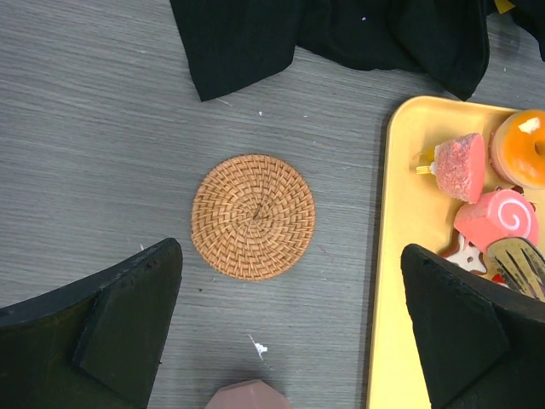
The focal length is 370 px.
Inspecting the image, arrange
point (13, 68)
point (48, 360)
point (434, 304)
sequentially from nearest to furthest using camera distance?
point (48, 360), point (434, 304), point (13, 68)

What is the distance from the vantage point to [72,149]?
10.75 inches

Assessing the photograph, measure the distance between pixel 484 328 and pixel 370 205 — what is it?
0.763ft

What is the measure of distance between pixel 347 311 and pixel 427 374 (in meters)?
0.195

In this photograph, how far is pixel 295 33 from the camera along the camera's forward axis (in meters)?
0.270

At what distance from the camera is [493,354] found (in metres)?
0.076

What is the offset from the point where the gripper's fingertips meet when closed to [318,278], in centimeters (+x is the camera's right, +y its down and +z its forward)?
(3.1, 4.2, 15.3)

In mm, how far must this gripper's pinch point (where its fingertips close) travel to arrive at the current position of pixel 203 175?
156

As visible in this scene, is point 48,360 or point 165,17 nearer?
point 48,360

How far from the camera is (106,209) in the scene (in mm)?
277

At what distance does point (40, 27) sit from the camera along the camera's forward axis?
26.9 cm

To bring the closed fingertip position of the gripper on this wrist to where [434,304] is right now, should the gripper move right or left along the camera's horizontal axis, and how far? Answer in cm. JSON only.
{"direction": "right", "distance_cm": 4.2}

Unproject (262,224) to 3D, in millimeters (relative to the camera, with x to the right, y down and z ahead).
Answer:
(-7, 16, 290)

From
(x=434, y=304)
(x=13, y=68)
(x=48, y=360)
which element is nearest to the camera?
(x=48, y=360)

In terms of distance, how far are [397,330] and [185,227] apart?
19.8cm

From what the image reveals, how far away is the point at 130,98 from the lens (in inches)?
10.95

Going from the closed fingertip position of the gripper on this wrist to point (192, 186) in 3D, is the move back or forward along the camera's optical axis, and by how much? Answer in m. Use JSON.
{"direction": "forward", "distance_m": 0.137}

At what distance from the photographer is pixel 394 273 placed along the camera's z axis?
308mm

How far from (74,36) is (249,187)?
166 millimetres

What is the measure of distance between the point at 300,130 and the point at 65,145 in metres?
0.173

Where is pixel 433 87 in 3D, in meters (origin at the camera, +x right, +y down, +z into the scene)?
(0.141, -0.103, 0.313)

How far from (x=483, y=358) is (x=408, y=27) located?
263 millimetres

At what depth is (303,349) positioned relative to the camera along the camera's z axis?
301 millimetres

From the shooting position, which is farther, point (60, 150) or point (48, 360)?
point (60, 150)

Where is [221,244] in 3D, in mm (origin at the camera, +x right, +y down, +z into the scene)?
(-38, 31, 286)

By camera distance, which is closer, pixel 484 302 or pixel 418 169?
pixel 484 302

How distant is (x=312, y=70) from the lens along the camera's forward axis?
11.72 inches
